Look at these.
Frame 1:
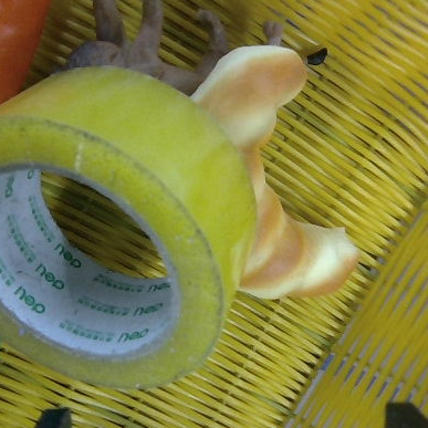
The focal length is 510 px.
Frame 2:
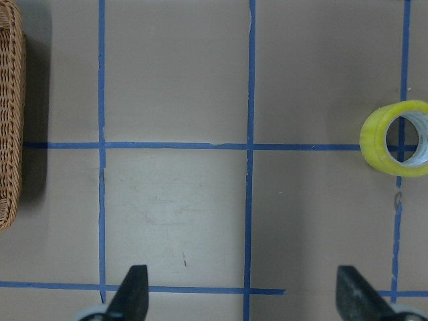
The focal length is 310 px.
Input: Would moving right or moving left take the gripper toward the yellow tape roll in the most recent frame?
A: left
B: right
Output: B: right
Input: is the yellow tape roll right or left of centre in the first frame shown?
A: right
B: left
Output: B: left
